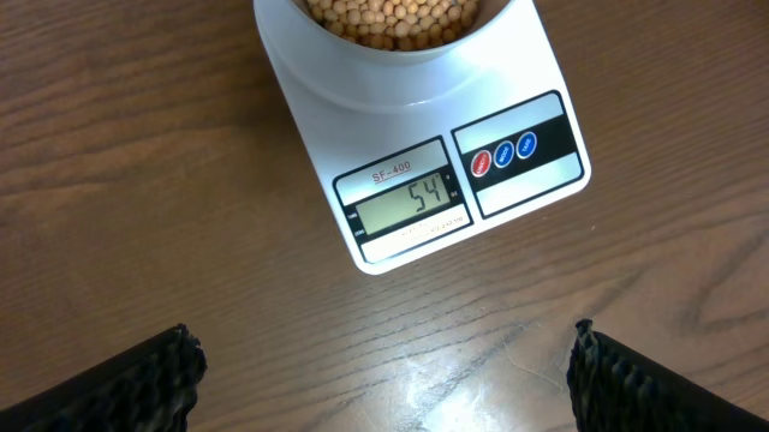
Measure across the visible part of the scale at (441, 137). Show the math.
Actual size ~ 15.0 cm
Edge pixels: (304, 142), (549, 45)
Size in the image = sqrt((549 - 304)**2 + (142 - 45)**2) = 264 px
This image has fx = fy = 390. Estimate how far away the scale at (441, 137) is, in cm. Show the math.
Distance from the camera = focal length * actual size / size in the image = 390 * 15.0 / 264 = 22.2 cm
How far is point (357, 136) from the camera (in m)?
0.218
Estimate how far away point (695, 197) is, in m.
0.249
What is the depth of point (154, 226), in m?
0.235
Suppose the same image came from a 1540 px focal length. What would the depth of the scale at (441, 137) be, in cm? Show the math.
Distance from the camera = focal length * actual size / size in the image = 1540 * 15.0 / 264 = 87.5 cm
